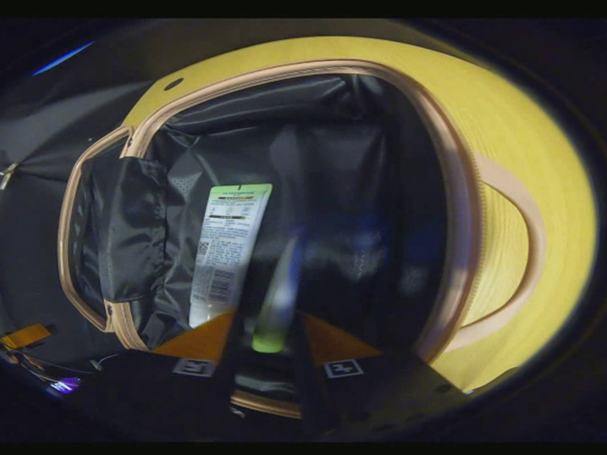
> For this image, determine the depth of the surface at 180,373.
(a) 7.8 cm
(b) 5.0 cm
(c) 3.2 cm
(b)
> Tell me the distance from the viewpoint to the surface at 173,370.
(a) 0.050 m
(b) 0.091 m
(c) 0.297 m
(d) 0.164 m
(a)
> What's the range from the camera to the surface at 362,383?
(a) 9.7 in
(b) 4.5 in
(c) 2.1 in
(c)
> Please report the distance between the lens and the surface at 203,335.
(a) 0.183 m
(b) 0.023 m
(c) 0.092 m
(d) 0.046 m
(c)
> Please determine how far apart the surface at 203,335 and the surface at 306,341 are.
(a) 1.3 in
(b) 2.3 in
(b)
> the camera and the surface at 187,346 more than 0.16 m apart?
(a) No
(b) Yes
(a)
